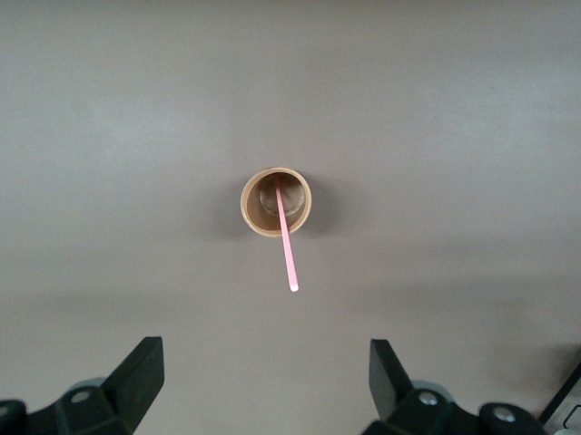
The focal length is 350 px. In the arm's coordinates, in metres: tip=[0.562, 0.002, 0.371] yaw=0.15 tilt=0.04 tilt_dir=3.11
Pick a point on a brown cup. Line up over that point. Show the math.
Brown cup: at (260, 222)
Where the gripper would land: (292, 231)
Offset right in the picture ≈ -0.037 m
Offset up in the picture ≈ 0.026 m
Picture right, in the arm's axes = (cos(yaw), sin(yaw)) = (cos(0.15), sin(0.15)) = (0.989, 0.149)
Picture up, in the arm's axes = (-sin(yaw), cos(yaw)) = (-0.149, 0.989)
Move = offset right × picture right + offset up × picture up = -0.037 × (0.989, 0.149) + 0.026 × (-0.149, 0.989) = (-0.040, 0.020) m
Target = tip + move = (0.562, 0.002) + (-0.040, 0.020) = (0.522, 0.022) m
Distance to move = √((-0.040)² + 0.020²) = 0.045 m
Lined up already (within 0.02 m)? 0.045 ≥ 0.02, so no
